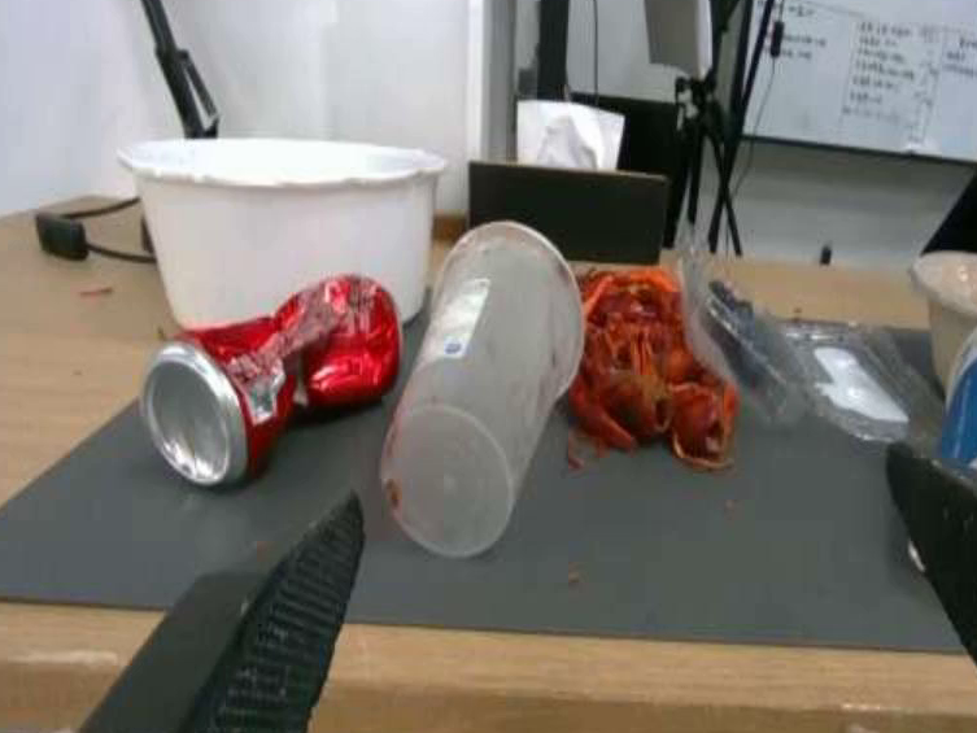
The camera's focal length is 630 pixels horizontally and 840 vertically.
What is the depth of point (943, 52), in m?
2.394
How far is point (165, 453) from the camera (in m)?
0.298
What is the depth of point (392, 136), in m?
0.755
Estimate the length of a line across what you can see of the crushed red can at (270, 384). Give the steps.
True size ≈ 13.7 cm
Edge pixels: (148, 429), (401, 336)
Size in the image = √((401 - 148)² + (429 - 336)²) = 270 px
